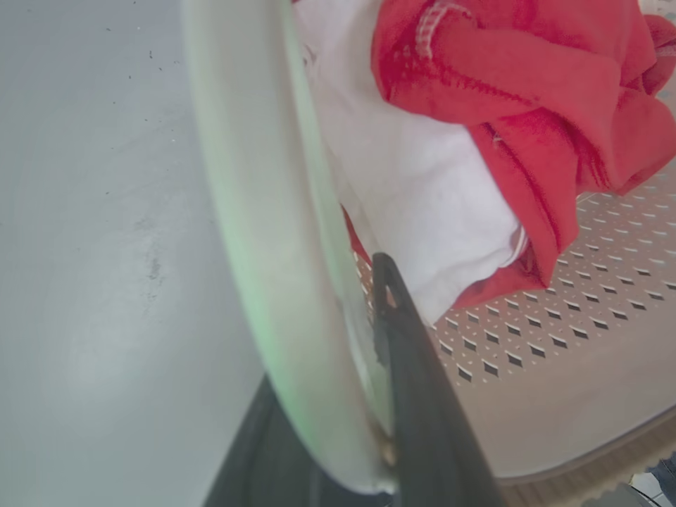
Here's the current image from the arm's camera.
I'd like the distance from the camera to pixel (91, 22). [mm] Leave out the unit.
250
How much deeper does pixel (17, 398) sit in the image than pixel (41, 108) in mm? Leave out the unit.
46
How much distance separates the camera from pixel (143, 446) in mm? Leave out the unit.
306
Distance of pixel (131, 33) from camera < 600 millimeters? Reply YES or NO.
YES
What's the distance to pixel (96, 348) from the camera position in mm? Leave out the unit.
306
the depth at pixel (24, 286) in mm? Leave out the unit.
315
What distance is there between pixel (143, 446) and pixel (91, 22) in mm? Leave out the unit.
340
